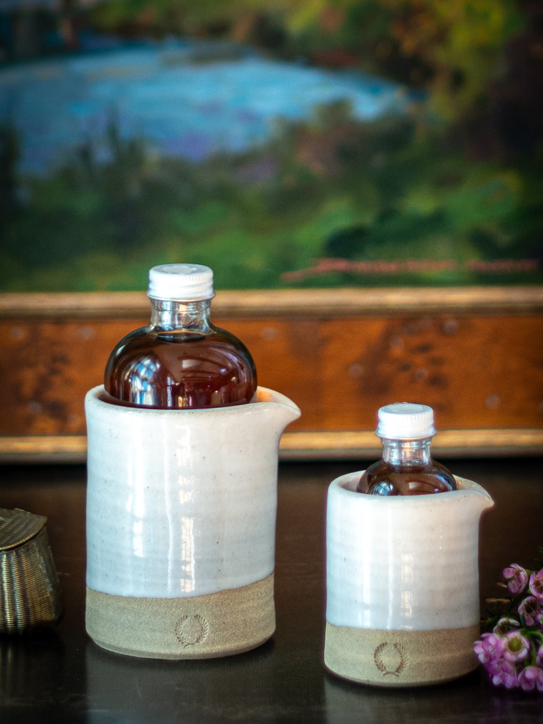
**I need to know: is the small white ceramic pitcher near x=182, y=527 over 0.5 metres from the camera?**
Yes

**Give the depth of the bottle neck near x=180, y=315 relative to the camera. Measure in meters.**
0.79 metres

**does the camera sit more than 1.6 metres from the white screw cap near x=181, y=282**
No

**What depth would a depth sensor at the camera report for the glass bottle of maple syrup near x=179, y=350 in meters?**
0.78 metres

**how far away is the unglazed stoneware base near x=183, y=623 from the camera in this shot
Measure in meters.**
0.79 metres

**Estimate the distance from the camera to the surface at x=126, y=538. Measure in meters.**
0.79 metres

